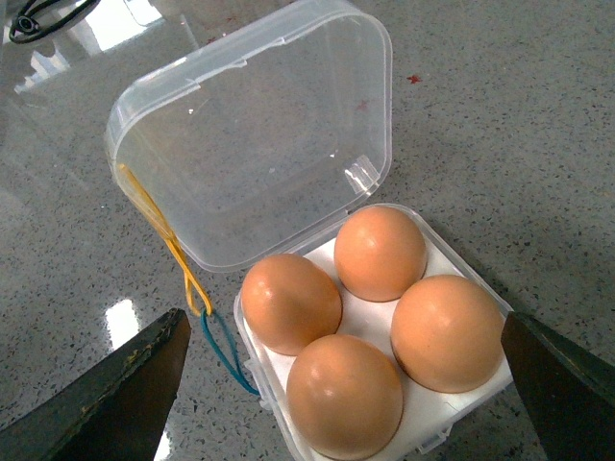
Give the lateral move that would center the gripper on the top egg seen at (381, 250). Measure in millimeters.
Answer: From here, 21 mm to the right.
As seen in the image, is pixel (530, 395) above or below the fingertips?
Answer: In the image, pixel (530, 395) is below the fingertips.
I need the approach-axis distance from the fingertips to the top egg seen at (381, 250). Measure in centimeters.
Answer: Something like 5.6 cm.
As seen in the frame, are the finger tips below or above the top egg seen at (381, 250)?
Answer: In the frame, the finger tips are below the top egg seen at (381, 250).
